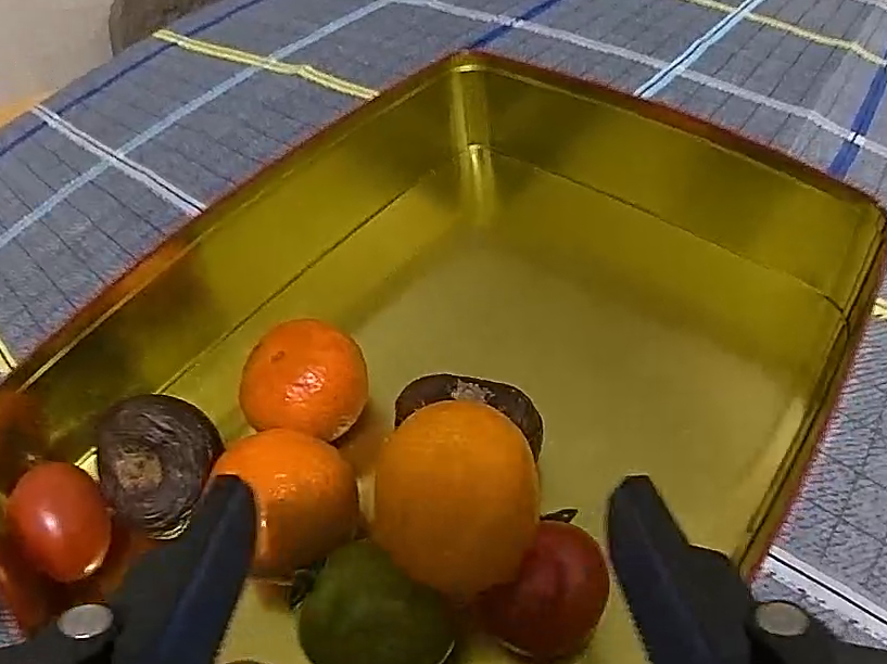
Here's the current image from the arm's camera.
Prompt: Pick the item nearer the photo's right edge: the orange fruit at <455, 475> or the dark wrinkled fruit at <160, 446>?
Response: the orange fruit

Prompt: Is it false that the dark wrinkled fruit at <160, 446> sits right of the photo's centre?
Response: yes

